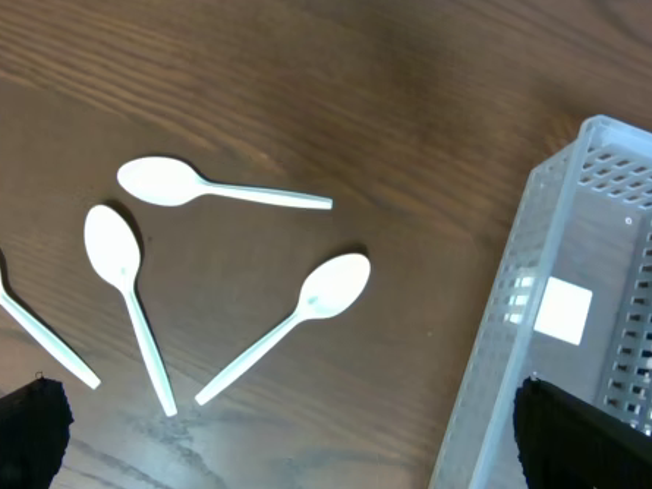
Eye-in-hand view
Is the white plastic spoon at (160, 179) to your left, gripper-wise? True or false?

true

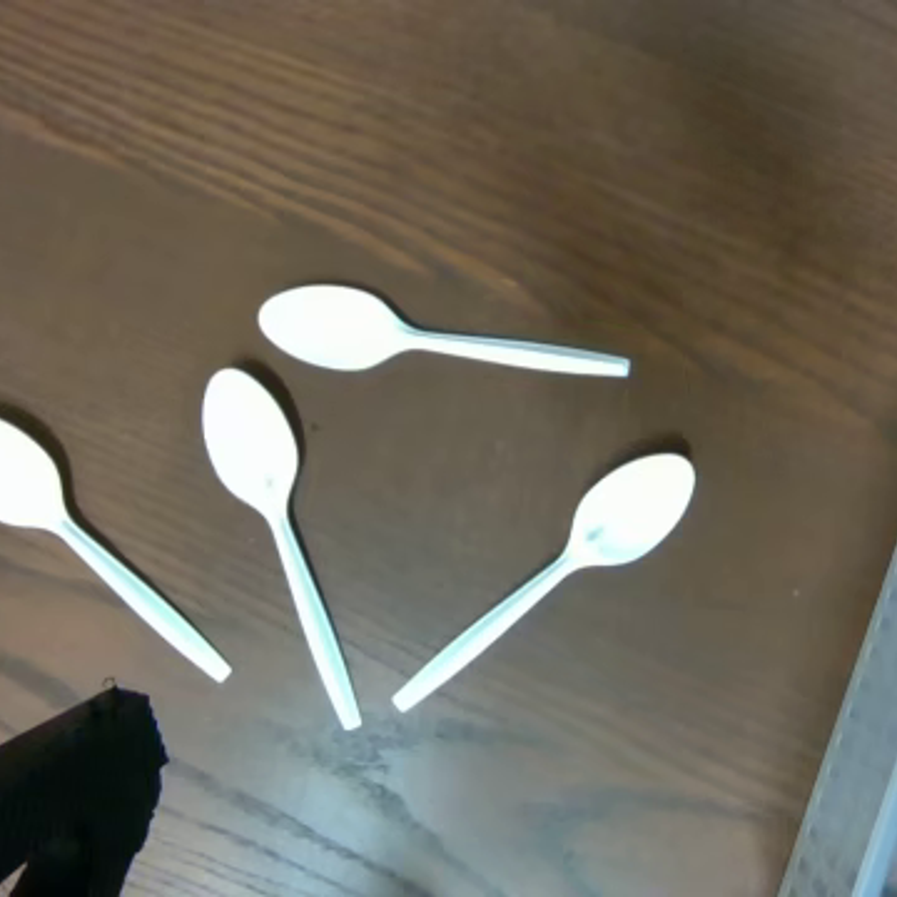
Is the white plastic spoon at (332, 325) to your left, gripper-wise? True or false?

true

